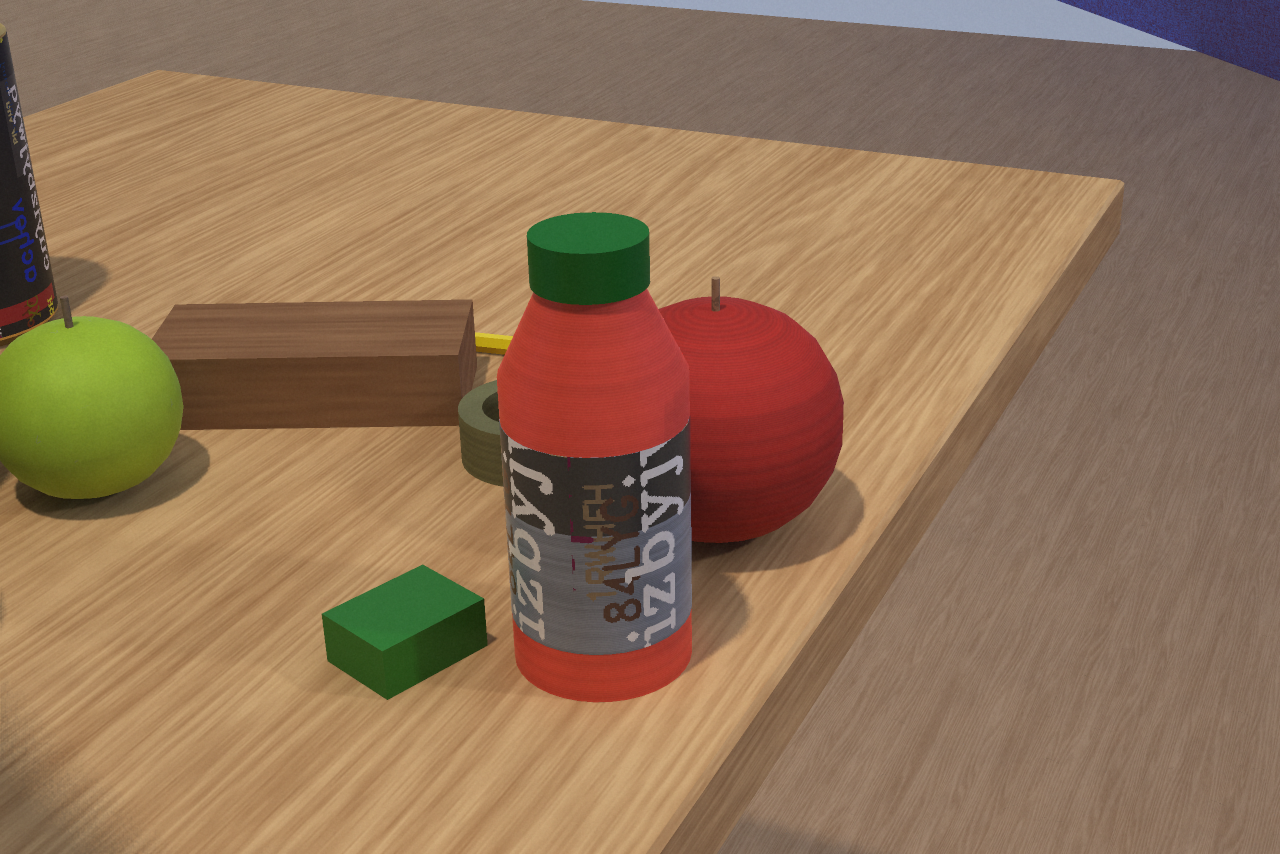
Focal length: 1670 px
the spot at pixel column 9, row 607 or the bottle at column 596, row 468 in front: bottle at column 596, row 468
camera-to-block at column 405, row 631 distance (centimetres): 44
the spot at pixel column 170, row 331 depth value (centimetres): 60
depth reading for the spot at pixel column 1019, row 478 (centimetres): 238
